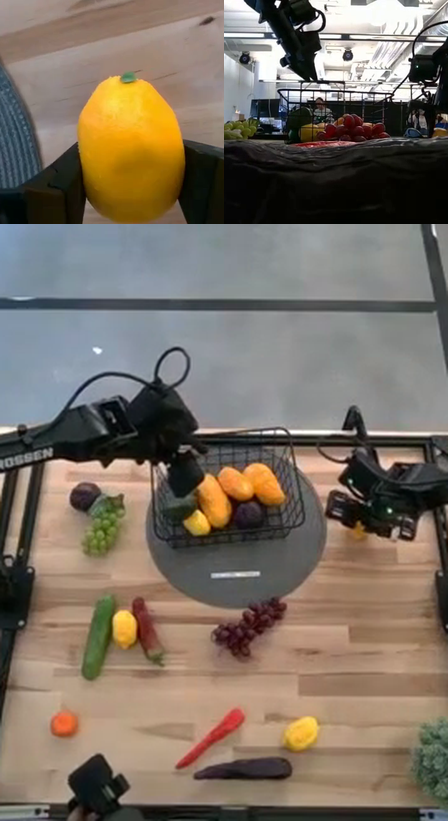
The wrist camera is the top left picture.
How far back from the lens is the lemon located at [131, 149]? Reply in plain English. Answer: Its depth is about 73 mm.
How far back from the lens is point [175, 210]? Reply in plain English. Answer: Its depth is about 130 mm.
How far back from the lens is point [42, 57]? Reply in plain English. Answer: Its depth is about 120 mm.
How far back from the lens is point [16, 50]? Reply in plain English. Answer: Its depth is about 122 mm.
How far back from the lens is point [95, 147]? Reply in plain English. Answer: Its depth is about 76 mm.
How far back from the lens is point [93, 192]? Reply in plain English. Answer: Its depth is about 80 mm.
What's the distance from my viewpoint to point [122, 104]? Reply in plain English. Answer: Close to 76 mm.
Give the depth of point [170, 170] relative to the camera. Reply in plain English. Answer: That's 77 mm.
